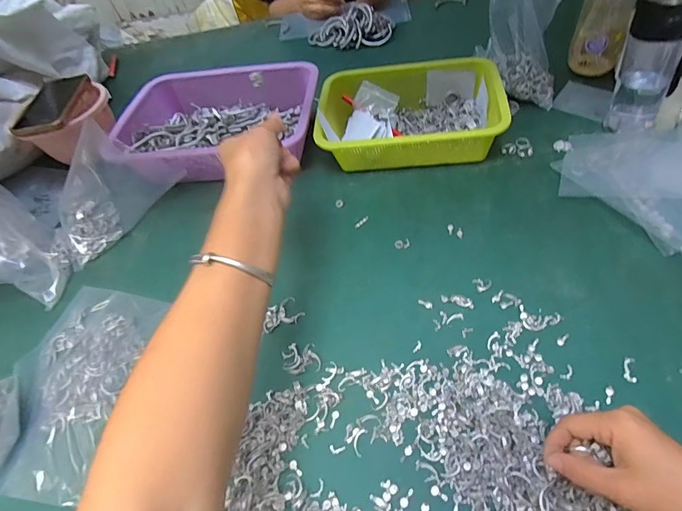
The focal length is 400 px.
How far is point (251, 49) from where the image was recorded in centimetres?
93.2

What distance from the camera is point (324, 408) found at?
0.400 metres

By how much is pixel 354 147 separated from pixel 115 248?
36.7 centimetres

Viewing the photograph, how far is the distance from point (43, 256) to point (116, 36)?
1386 millimetres

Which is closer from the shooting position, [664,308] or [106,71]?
[664,308]

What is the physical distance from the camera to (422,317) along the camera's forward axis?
441mm

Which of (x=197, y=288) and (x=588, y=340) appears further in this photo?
(x=588, y=340)

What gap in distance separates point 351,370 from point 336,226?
0.207 metres

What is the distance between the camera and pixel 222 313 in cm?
26.0

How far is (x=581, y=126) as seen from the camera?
577 mm

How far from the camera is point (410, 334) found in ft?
1.412

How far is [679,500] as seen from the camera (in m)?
0.229

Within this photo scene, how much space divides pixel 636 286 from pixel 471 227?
19.4 cm

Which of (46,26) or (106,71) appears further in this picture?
(106,71)

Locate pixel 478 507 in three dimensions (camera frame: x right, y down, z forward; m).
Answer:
(0.113, 0.207, 0.319)

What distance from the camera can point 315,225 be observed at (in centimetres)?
55.7

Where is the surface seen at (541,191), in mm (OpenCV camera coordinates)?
(271, -87, 516)

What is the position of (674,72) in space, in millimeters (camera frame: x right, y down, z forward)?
(437, -240, 482)

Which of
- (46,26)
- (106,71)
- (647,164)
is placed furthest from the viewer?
(106,71)

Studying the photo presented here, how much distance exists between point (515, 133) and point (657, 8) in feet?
0.708

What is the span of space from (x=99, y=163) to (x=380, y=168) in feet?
1.285

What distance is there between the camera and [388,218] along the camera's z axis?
540 mm

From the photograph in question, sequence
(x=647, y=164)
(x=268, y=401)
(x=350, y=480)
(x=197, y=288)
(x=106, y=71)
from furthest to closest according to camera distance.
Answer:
(x=106, y=71), (x=647, y=164), (x=268, y=401), (x=350, y=480), (x=197, y=288)
